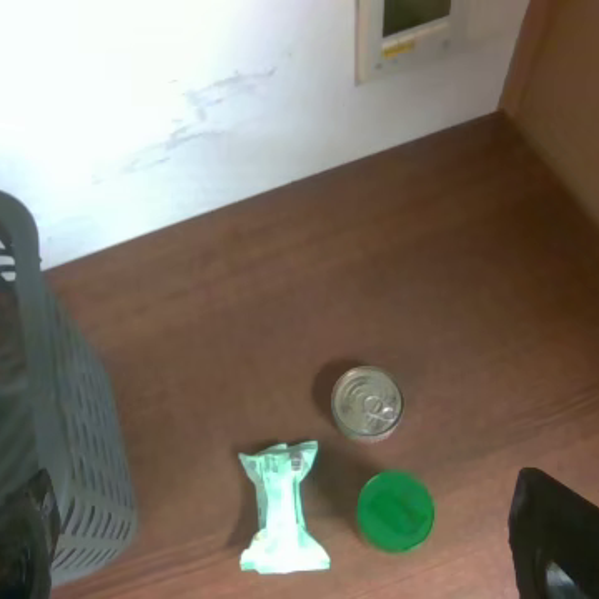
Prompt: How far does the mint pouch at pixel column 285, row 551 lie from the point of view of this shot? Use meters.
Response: 0.498 meters

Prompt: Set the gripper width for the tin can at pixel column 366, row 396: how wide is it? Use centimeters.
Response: 7.2 centimeters

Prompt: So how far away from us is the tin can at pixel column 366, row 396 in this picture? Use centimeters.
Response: 56.2 centimeters

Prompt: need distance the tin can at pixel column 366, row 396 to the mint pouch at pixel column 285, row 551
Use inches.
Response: 6.7 inches

